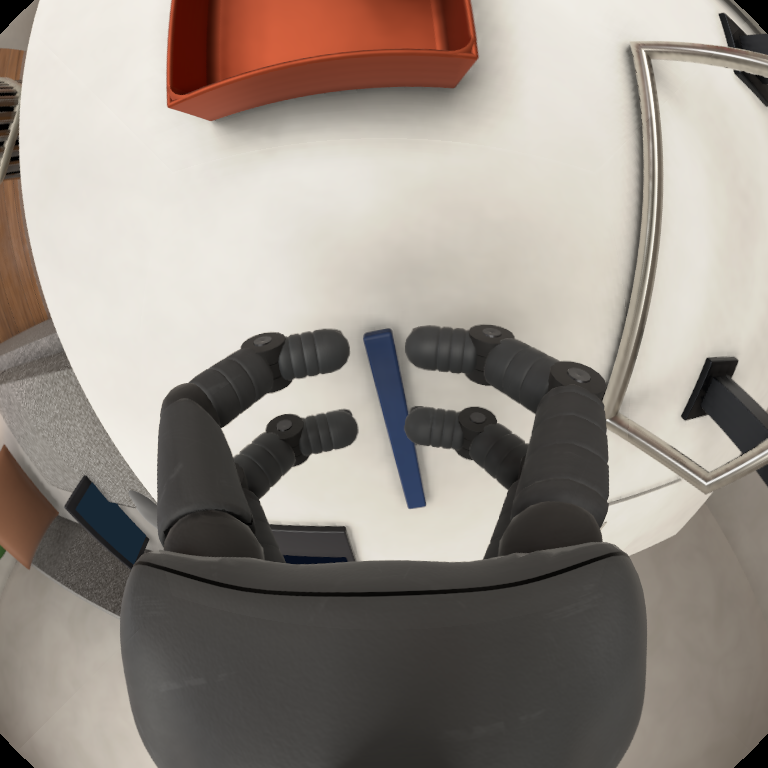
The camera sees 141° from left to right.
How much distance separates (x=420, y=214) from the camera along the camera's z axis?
0.13 metres

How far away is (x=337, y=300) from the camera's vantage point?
0.16 metres

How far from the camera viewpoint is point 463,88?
0.317 feet

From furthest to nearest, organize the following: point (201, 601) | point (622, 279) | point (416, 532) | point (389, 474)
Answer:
point (416, 532) > point (389, 474) > point (622, 279) > point (201, 601)

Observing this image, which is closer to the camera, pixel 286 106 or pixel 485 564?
pixel 485 564

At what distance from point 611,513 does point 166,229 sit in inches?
19.62

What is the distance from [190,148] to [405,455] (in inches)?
9.03

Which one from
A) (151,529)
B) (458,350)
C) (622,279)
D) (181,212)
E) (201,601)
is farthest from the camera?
(151,529)

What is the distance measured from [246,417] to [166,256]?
0.387 ft

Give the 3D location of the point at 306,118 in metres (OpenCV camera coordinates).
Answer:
(-0.036, -0.123, 0.105)

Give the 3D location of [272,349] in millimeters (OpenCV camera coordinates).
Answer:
(-36, -11, 95)

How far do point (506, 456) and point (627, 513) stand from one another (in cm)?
37.0

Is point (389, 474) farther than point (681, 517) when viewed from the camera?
No

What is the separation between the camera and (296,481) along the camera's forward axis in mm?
238

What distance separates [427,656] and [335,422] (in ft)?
0.34

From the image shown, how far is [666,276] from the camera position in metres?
0.14

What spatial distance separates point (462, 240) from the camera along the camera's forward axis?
141mm

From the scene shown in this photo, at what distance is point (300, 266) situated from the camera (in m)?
0.15

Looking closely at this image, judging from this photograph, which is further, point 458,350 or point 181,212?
point 181,212

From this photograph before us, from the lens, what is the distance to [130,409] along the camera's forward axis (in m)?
0.20

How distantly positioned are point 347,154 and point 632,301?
18.3cm

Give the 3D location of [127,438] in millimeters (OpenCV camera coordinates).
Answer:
(-234, 50, 215)

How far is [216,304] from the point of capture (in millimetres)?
156
